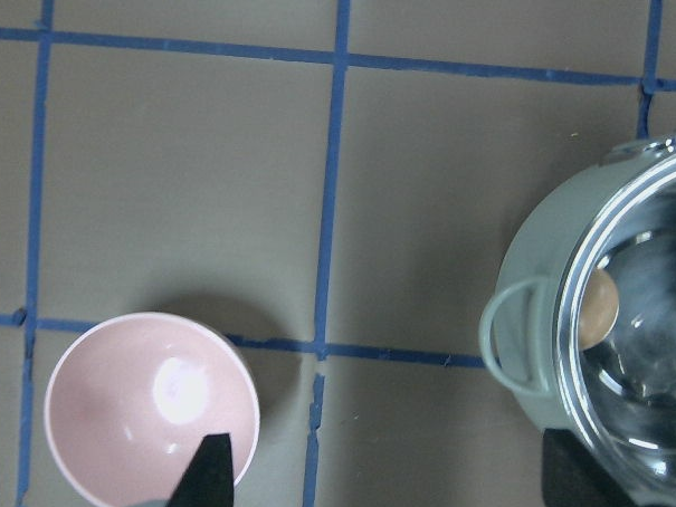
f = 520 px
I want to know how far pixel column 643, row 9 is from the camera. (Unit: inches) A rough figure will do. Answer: around 16 in
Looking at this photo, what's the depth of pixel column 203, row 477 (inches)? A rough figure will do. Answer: around 5 in
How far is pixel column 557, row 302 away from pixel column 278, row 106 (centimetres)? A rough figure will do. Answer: around 27 cm
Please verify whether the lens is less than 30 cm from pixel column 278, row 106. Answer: no
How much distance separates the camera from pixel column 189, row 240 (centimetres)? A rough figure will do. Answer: around 44 cm
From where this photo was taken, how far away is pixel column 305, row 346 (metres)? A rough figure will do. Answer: around 0.44 m
